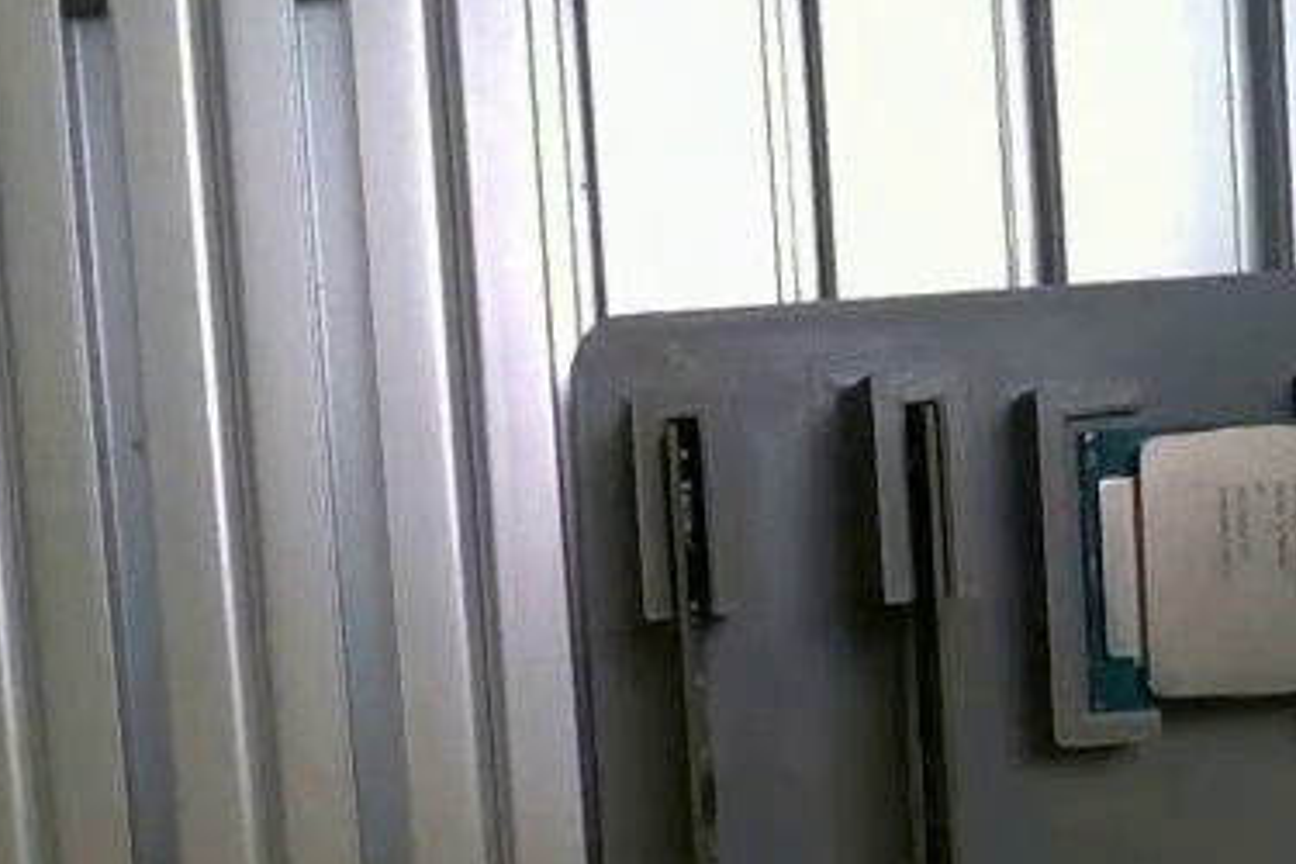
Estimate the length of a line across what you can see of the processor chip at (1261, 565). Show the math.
Actual span ~ 4.3 cm
Edges: (1261, 426), (1261, 696)
Span in pixels = 696 - 426 = 270 px
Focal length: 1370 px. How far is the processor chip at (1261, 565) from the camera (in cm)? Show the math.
Depth = focal length * actual span / span in pixels = 1370 * 4.3 / 270 = 21.8 cm
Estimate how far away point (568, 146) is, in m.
0.235
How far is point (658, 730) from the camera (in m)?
0.232
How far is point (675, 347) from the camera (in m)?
0.228
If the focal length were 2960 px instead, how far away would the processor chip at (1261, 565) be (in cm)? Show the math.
Depth = focal length * actual span / span in pixels = 2960 * 4.3 / 270 = 47.1 cm
